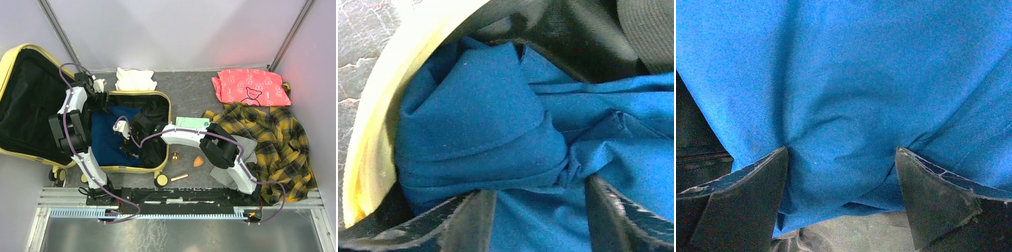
Do you need to move left to be aligned with the bunched blue garment at (479, 120)? Yes or no?
Yes
